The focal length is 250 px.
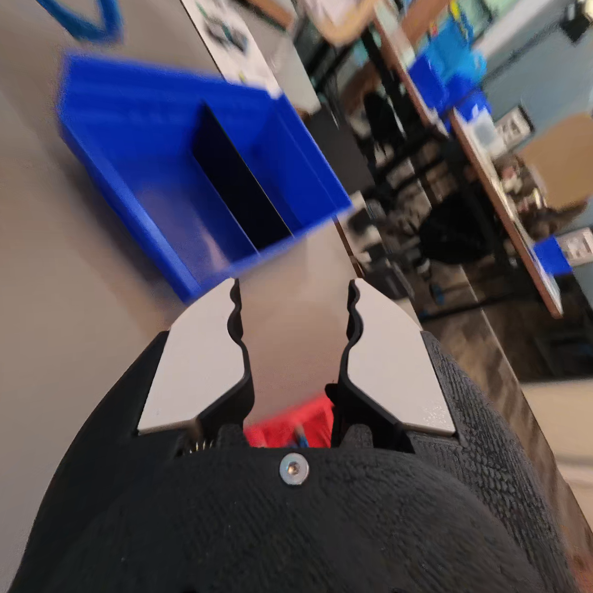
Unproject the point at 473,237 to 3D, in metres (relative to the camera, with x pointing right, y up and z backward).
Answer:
(1.046, 0.352, -1.472)

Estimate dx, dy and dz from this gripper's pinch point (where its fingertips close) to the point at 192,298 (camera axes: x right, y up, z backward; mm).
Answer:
(-103, -10, -103)

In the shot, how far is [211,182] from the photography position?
0.369m

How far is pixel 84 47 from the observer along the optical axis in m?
0.318

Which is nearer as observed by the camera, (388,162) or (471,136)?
(471,136)

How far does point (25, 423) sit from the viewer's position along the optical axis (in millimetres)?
188

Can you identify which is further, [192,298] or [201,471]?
[192,298]

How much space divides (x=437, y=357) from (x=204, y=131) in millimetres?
383

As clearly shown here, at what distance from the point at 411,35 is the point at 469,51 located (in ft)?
3.093

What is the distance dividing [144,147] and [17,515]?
36.2 cm

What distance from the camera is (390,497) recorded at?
0.046 metres

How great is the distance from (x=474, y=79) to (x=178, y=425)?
8.193ft

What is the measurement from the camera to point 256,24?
62.1cm

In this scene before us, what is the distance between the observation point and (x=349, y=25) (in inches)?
17.33

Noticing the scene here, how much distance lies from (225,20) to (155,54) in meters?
0.262

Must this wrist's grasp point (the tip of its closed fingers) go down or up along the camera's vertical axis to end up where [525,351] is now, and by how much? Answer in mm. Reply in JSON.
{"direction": "down", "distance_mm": 707}

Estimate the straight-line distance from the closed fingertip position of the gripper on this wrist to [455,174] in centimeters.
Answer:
171.6

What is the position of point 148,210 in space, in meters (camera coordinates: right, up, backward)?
(-0.178, 0.104, -0.299)

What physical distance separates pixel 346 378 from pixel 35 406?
0.257 meters

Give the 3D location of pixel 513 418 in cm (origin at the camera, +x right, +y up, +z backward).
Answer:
(240.0, -134.4, -275.2)

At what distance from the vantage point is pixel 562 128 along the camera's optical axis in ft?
3.591

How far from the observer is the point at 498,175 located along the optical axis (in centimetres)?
159.2

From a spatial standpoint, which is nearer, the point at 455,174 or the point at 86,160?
the point at 86,160

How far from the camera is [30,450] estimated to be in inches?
7.31

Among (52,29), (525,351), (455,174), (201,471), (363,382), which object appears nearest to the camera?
(201,471)

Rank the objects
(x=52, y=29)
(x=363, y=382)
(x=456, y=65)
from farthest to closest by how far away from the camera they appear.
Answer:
(x=456, y=65) → (x=52, y=29) → (x=363, y=382)

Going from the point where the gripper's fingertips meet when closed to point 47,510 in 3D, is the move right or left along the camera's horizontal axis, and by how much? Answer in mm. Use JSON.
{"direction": "left", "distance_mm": 47}
